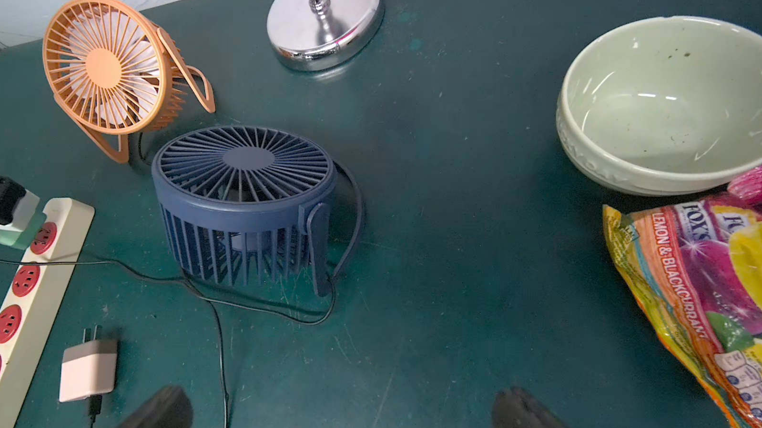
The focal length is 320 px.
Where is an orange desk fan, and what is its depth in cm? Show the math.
Pixel: (105, 69)
Endpoints: (71, 117), (167, 33)
Size in pixels = √((167 - 71)² + (117 - 33)²) = 128 px
Real size ≈ 14.0 cm
Distance from the camera = focal length × real size / size in pixels = 320 × 14.0 / 128 = 35.0 cm
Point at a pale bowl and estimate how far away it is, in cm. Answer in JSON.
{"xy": [660, 109], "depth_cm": 24.1}
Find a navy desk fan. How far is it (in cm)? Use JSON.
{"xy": [243, 204], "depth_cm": 19.6}
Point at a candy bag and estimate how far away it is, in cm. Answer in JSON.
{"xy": [709, 291], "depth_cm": 17.0}
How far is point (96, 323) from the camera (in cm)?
34.7
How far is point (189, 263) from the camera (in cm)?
21.9
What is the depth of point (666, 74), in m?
0.23
